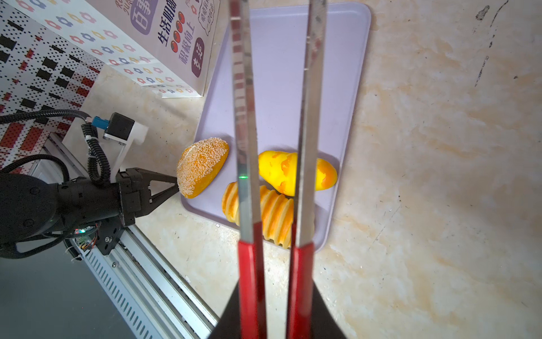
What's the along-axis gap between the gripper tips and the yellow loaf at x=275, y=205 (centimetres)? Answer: 14.9 cm
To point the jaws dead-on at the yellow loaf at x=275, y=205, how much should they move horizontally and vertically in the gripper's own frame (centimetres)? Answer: right 0.4 cm and down 7.6 cm
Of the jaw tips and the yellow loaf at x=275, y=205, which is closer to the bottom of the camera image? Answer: the jaw tips
